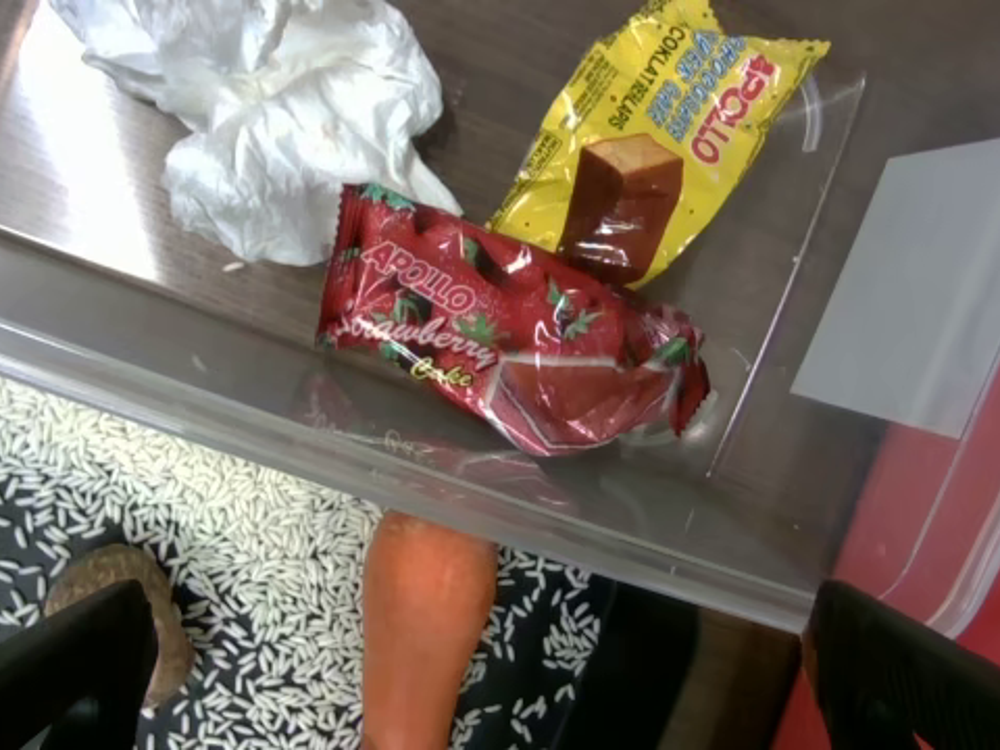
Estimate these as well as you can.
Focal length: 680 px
Need to know: does aligning with the yellow wrapper located at (x=678, y=92) require a leftward move of the jaws? Reply YES or NO. -> NO.
What direction, left or right, puts the gripper in line with the red wrapper located at (x=561, y=357)? -> right
Project the fingertip-to-yellow wrapper located at (x=678, y=92) vector onto the approach axis: how long is it, in mm? No need to be exact. Leave out the unit. -> 131
how far do I still have to push forward to be even with the red wrapper located at (x=561, y=357)
(Unit: mm) No need to be exact. Leave out the unit. -> 99
To have my jaws aim straight at the yellow wrapper located at (x=678, y=92), which way in my camera view: up or down? -> up
